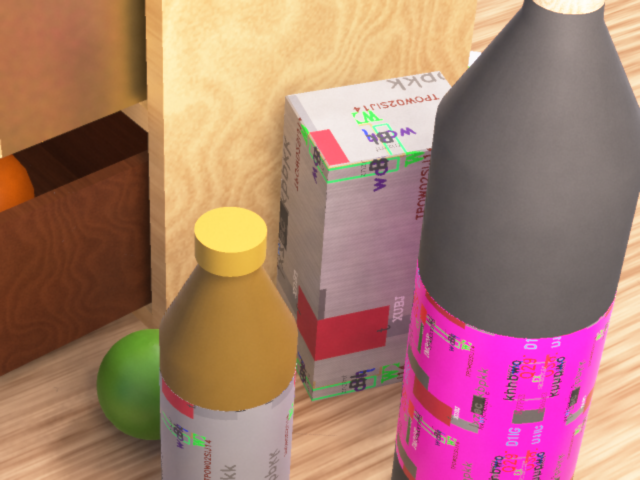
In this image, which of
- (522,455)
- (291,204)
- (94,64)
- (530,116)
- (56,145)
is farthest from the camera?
(56,145)

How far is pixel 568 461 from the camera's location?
2.353 feet

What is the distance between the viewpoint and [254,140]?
31.94 inches

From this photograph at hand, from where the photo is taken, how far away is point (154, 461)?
0.79 m

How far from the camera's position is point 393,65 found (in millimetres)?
856

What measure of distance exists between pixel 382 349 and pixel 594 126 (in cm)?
25.8

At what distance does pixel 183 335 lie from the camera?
2.145 ft

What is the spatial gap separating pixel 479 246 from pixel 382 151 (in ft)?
0.42

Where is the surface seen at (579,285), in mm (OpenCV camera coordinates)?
(106, 19, 633)

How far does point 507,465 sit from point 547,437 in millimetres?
23

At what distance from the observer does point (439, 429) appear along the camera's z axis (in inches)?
27.47

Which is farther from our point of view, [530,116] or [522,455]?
[522,455]

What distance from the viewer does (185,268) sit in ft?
2.72

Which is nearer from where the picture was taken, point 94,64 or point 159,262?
point 94,64

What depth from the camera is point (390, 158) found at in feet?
2.42

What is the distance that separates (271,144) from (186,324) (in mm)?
193

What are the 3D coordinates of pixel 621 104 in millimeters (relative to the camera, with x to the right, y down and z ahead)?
(118, -53, 603)
